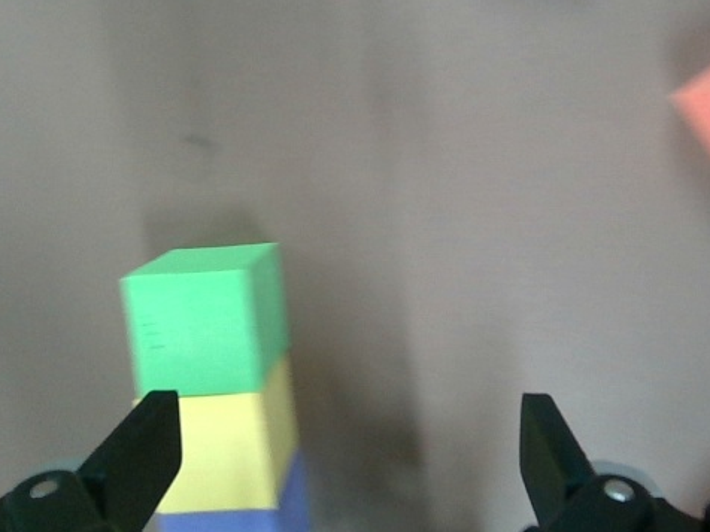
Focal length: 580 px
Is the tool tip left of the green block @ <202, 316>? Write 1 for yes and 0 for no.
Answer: 0
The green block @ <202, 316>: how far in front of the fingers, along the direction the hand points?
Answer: 11.0 cm
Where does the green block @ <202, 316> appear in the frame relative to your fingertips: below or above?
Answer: above
